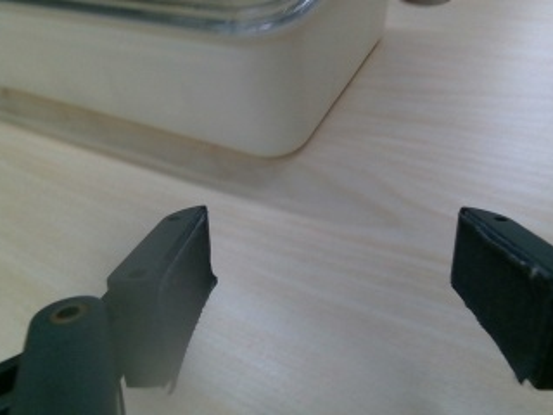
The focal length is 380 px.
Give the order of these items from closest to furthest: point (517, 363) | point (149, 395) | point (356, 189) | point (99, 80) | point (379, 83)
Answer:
point (517, 363) < point (149, 395) < point (356, 189) < point (99, 80) < point (379, 83)

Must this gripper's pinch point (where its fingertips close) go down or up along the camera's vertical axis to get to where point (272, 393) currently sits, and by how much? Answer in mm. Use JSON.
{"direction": "down", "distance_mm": 60}

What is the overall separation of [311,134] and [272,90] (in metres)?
0.05

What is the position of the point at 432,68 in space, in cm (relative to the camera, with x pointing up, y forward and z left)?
(10.0, 26.2, -11.2)

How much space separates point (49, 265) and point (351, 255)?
14.6 cm

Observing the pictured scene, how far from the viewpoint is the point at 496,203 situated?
17.7 centimetres

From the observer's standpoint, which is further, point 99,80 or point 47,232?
point 99,80

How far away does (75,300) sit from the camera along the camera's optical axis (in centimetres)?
7.1

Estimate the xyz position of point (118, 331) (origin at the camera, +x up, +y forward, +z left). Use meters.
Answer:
(-0.023, 0.071, 0.029)

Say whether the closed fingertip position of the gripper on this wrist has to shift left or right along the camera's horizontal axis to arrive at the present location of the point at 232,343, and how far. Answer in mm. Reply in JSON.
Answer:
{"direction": "left", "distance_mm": 33}

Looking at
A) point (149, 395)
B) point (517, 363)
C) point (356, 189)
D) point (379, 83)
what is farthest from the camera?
point (379, 83)

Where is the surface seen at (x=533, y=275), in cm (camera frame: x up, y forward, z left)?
(-1.2, 6.3, -4.5)

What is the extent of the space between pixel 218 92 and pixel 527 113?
0.18 m

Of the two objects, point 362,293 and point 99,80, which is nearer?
point 362,293

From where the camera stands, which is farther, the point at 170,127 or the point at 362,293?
the point at 170,127

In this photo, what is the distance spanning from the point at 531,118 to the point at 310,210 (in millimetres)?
147

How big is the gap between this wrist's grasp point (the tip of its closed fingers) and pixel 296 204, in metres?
0.08

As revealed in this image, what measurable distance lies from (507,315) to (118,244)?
17.3 centimetres

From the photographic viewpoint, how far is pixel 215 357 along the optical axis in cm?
14.7

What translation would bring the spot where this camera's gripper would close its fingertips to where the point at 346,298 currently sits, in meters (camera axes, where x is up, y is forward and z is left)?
(-0.031, 0.044, -0.014)

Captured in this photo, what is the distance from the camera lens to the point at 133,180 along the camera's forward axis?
22.3 cm

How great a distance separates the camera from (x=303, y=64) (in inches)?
6.99

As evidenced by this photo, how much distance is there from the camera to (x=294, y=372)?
0.14 metres

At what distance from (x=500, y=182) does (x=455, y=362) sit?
10.0 centimetres

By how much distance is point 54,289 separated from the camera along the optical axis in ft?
0.59

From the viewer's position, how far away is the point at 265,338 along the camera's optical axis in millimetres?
149

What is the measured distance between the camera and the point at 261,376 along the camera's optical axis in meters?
0.14
